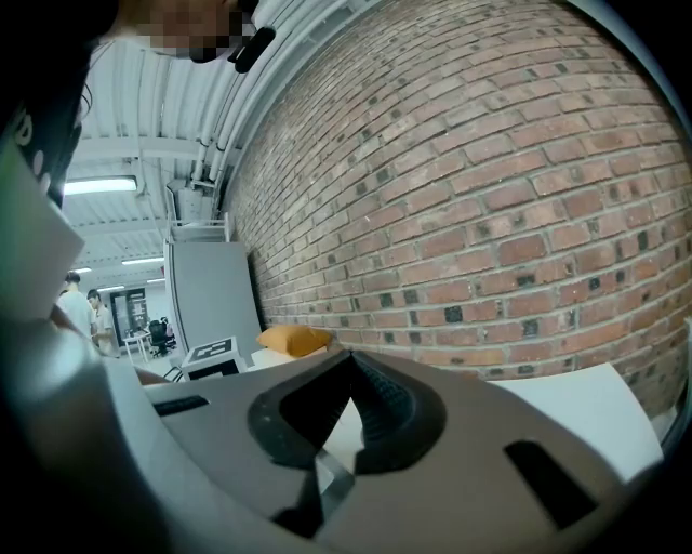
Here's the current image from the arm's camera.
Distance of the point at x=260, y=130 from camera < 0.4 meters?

no

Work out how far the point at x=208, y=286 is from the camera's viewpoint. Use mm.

Approximately 821 millimeters.

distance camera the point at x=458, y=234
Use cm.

Its depth is about 32.6 centimeters.

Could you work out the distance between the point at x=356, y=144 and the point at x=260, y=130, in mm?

It comes to 1209 millimeters.

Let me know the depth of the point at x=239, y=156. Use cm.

Looks like 134.8 centimeters.

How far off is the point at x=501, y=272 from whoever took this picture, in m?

The point at x=501, y=272 sits about 0.275 meters away.

